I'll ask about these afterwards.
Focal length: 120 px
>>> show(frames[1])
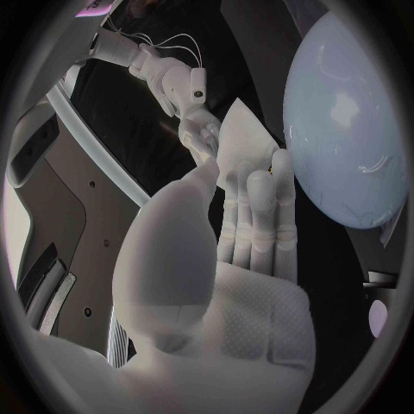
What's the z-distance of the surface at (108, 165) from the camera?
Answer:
In this image, the depth of the surface at (108, 165) is roughly 1059 millimeters.
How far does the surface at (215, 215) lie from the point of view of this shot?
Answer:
The estimated depth of the surface at (215, 215) from the camera is 978 millimeters.
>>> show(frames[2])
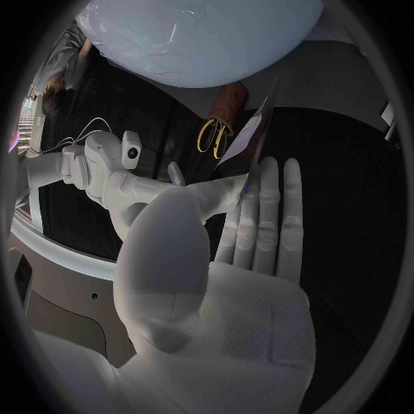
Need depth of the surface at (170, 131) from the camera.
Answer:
The surface at (170, 131) has a depth from the camera of 968 millimeters.
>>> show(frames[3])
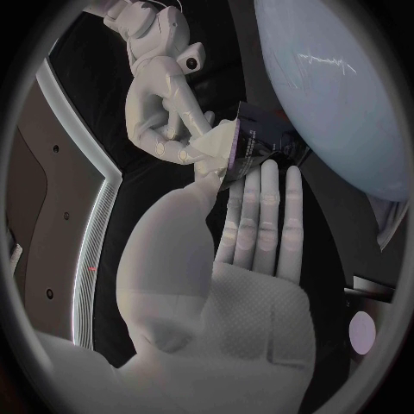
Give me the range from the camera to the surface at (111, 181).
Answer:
Looking through the camera, the surface at (111, 181) is about 1136 millimeters away.
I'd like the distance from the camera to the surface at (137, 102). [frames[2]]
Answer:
The surface at (137, 102) sits 730 millimeters from the camera.
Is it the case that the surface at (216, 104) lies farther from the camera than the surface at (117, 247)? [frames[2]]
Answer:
no
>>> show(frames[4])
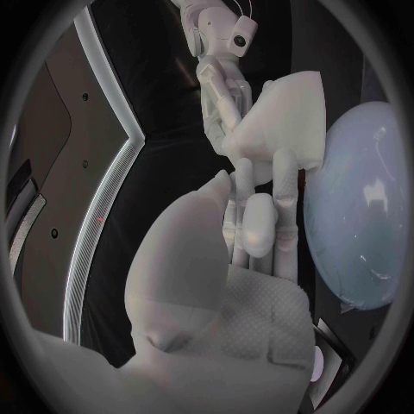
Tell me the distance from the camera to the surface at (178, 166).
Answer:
From the viewpoint of this photo, the surface at (178, 166) is 1038 millimeters away.
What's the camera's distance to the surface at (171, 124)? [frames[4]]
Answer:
In camera coordinates, the surface at (171, 124) has a depth of 1180 millimeters.
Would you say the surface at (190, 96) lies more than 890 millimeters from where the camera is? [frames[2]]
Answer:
no
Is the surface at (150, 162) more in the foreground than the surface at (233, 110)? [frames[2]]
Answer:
no
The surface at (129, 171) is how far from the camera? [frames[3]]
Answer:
The depth of the surface at (129, 171) is 1289 millimeters.
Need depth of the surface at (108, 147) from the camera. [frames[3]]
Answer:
The photo places the surface at (108, 147) at a depth of 1027 millimeters.
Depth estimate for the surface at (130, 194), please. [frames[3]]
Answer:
Looking through the camera, the surface at (130, 194) is about 1107 millimeters away.
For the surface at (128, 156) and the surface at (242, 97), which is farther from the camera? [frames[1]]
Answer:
In terms of distance to the camera, between the surface at (128, 156) and the surface at (242, 97) the larger belongs to the surface at (128, 156).
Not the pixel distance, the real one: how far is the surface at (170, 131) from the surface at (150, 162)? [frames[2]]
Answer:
Measured point to point, the surface at (170, 131) and the surface at (150, 162) are 302 millimeters apart.
